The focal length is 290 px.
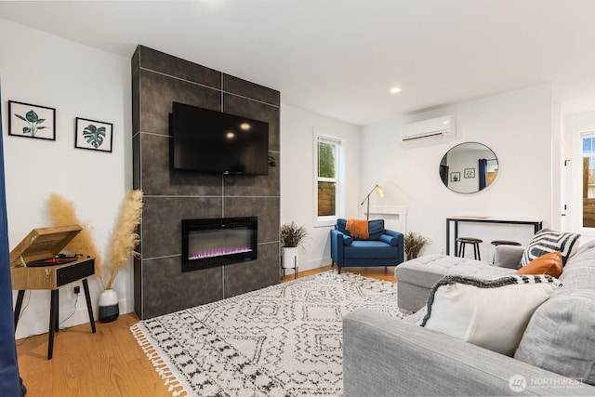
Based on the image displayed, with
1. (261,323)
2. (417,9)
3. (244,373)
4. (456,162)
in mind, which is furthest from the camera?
(456,162)

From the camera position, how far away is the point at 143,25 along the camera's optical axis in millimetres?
2383

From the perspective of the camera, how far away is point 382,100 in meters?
4.26

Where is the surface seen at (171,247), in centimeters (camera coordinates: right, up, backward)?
(-125, -49, -288)

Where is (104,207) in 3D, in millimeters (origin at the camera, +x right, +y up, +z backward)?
(-1834, -88, -2758)

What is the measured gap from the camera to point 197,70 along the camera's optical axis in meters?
3.07

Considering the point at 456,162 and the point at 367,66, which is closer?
the point at 367,66

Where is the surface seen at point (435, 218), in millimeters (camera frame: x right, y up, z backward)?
(2223, -329, -4672)

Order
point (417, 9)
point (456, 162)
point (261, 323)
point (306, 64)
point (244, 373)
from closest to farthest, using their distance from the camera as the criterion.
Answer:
point (244, 373) → point (417, 9) → point (261, 323) → point (306, 64) → point (456, 162)

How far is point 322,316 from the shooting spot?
2744mm

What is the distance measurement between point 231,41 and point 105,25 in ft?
3.29

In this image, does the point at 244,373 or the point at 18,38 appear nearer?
the point at 244,373

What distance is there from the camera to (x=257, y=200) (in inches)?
143

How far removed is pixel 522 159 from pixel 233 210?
383 centimetres

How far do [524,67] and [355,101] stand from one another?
1.97m

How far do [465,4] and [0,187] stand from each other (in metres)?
3.09

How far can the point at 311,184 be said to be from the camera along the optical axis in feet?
15.9

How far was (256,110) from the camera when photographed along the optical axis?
3.61 metres

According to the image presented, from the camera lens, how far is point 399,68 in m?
3.20

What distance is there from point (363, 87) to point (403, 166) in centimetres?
187

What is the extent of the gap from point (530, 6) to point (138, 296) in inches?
160

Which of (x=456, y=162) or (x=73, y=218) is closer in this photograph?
(x=73, y=218)

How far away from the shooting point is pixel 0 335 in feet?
4.41
